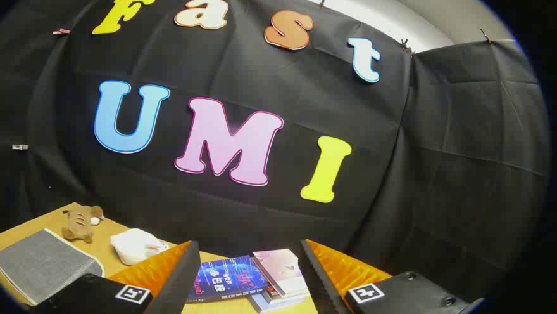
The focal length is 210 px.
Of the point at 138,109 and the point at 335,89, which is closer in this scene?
the point at 138,109

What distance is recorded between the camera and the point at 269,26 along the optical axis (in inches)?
28.37

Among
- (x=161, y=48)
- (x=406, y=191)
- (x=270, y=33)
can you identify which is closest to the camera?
(x=161, y=48)

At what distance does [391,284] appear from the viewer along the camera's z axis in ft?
0.23

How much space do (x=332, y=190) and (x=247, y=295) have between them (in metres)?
0.58

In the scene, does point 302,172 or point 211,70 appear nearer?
point 211,70

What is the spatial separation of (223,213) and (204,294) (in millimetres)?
398

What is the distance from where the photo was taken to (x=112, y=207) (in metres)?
0.66

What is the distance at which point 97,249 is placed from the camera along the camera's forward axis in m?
0.41

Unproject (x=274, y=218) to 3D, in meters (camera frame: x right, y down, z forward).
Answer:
(-0.012, 0.286, 0.813)

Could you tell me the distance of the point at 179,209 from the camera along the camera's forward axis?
28.41 inches

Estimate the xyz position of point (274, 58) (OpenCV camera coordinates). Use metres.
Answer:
(-0.005, -0.450, 0.742)

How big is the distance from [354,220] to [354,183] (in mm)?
212

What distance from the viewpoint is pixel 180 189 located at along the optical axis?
2.347ft

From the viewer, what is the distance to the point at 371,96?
85.4 centimetres

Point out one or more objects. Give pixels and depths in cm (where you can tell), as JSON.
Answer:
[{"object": "grey fabric storage box", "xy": [43, 262]}, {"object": "brown plush toy", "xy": [83, 222], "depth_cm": 43.9}]

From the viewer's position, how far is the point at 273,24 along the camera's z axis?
722mm

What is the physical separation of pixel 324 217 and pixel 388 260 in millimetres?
444
